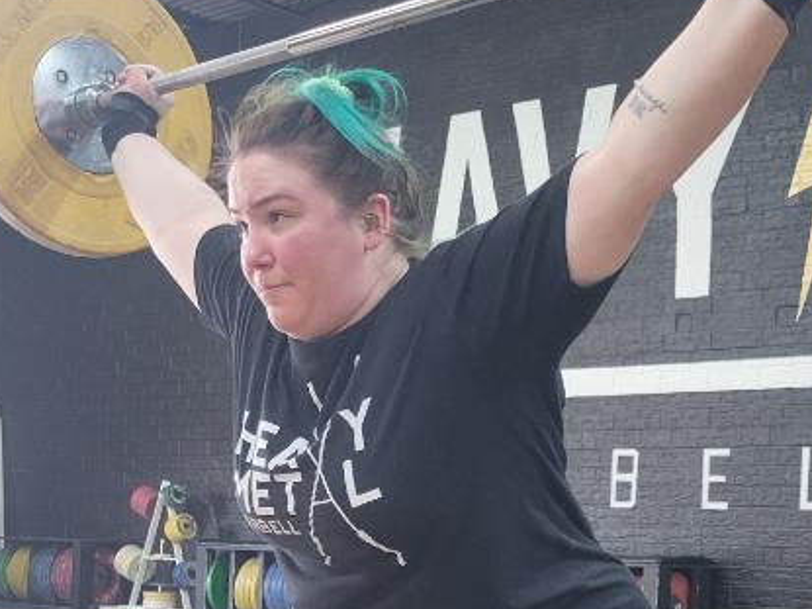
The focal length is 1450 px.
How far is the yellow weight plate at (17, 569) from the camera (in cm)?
847.7
